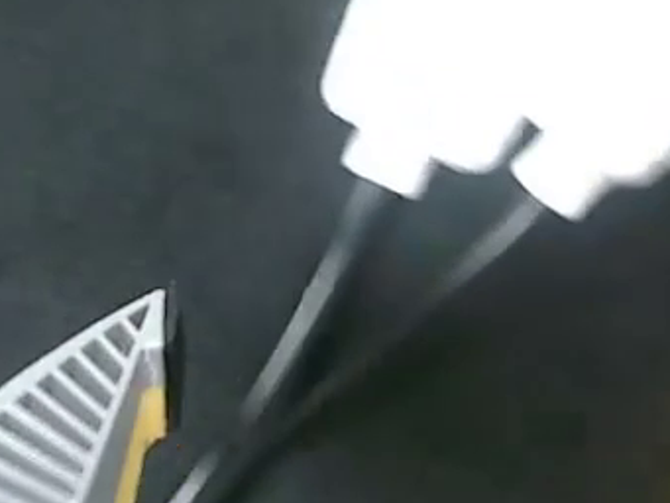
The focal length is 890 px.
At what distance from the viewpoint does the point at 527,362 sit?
0.15m

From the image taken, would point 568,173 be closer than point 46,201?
Yes

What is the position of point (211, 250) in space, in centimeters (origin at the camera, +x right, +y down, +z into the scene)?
(-2.1, 0.0, 15.0)

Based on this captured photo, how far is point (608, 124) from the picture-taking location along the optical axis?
0.12 metres

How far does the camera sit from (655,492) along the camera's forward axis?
0.516 feet

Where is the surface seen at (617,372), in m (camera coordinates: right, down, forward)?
(0.045, 0.019, 0.155)

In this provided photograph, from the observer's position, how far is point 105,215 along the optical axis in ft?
0.49

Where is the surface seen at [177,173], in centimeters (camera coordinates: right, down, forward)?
(-2.6, -1.3, 14.8)

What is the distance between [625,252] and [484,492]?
4.6cm

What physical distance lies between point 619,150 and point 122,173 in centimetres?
7.8

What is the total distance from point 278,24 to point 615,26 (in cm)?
5.5

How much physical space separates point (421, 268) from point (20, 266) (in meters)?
0.07

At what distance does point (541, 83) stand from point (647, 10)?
1.6 centimetres

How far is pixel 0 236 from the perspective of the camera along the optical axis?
0.15 m

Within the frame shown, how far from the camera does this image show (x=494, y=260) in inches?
5.98

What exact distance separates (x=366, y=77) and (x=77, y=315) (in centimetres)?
6.4

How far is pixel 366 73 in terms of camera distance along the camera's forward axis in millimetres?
130

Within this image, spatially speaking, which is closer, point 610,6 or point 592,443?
point 610,6

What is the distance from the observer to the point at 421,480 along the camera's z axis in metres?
0.16

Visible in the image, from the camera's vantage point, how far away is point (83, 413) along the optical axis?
101 millimetres
